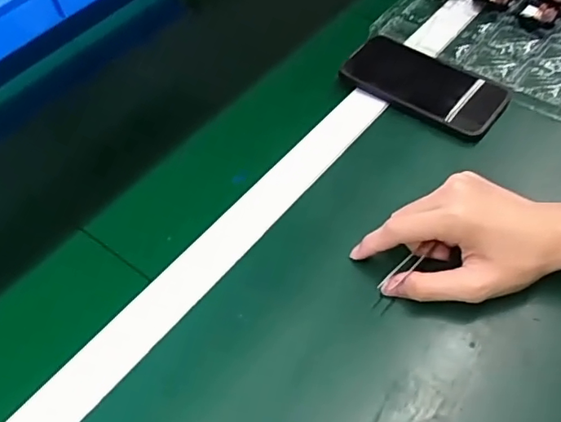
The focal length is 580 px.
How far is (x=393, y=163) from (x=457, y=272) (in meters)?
0.14

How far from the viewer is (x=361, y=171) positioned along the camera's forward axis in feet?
1.74

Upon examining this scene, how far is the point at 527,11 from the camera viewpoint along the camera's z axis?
25.11 inches

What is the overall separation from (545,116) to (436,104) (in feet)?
0.34

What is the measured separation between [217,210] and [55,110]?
1.04 m

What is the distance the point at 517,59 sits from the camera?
605 millimetres

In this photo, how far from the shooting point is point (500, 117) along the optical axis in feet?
1.82

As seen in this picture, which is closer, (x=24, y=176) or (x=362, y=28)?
(x=362, y=28)

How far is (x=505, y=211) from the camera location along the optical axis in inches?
16.93

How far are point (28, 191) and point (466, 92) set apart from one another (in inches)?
48.93

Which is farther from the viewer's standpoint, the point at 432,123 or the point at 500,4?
the point at 500,4

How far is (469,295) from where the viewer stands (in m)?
0.42

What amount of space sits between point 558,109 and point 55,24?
58.3cm

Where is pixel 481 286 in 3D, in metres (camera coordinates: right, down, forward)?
(0.146, 0.055, 0.419)

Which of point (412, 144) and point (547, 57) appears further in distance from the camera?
point (547, 57)

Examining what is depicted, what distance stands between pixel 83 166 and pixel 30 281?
1.15 metres

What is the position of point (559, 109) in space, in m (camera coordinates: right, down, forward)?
(0.269, -0.097, 0.554)

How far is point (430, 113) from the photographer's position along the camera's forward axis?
0.56 metres

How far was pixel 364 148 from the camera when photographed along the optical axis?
53.9 centimetres

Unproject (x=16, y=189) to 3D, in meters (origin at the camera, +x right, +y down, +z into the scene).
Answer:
(-0.676, -0.054, 1.475)

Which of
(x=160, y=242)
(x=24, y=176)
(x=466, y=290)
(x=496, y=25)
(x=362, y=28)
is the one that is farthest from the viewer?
(x=24, y=176)

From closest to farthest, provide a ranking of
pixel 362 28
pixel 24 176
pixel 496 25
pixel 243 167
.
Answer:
pixel 243 167 → pixel 496 25 → pixel 362 28 → pixel 24 176

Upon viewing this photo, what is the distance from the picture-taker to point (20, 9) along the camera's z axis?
65.9 centimetres
